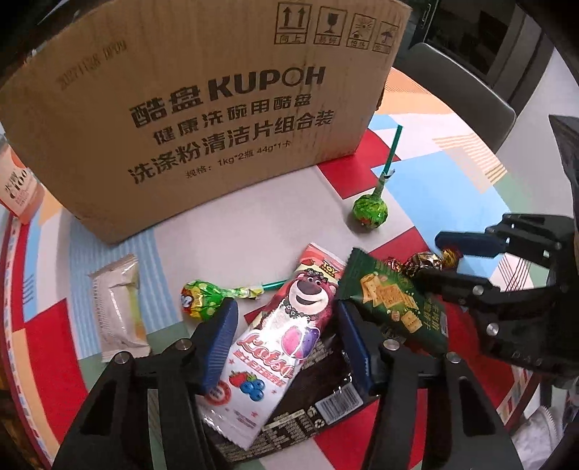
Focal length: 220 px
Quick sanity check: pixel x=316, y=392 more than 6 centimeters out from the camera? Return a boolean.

True

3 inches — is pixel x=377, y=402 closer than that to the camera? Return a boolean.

False

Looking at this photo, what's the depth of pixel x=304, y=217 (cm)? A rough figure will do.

Approximately 16 centimeters

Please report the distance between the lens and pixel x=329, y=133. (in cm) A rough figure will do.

Approximately 15 centimeters

